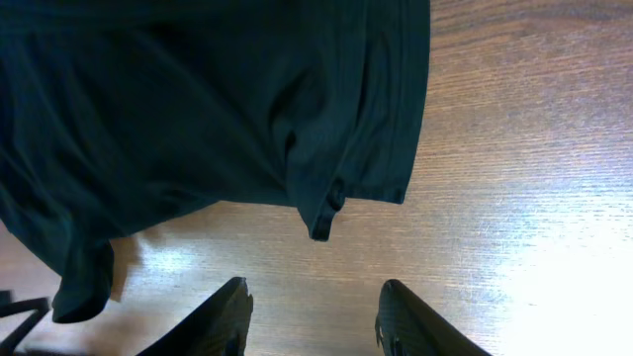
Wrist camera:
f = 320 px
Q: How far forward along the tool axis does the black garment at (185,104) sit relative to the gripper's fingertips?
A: 22.5 cm
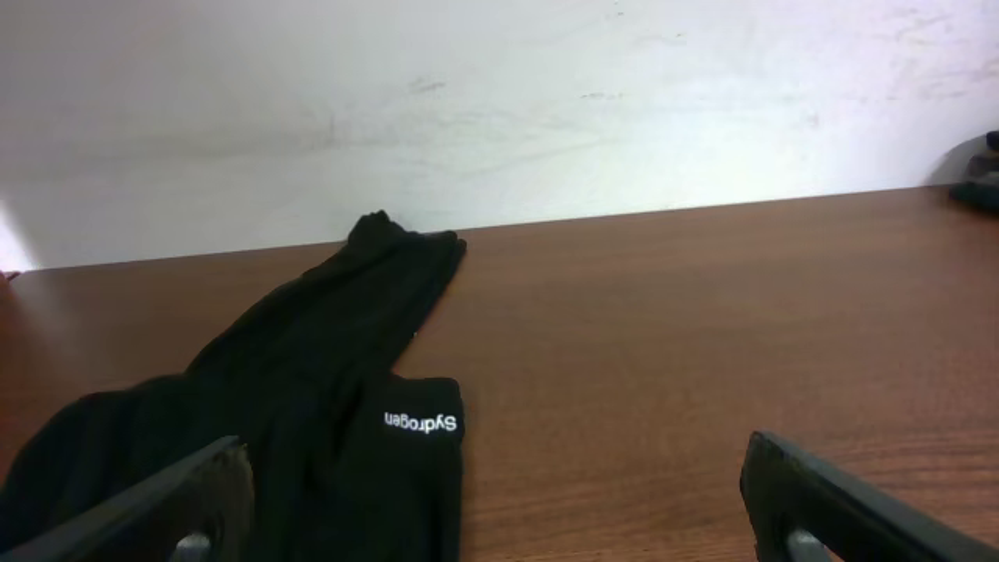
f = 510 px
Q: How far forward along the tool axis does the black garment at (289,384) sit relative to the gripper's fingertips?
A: 21.5 cm
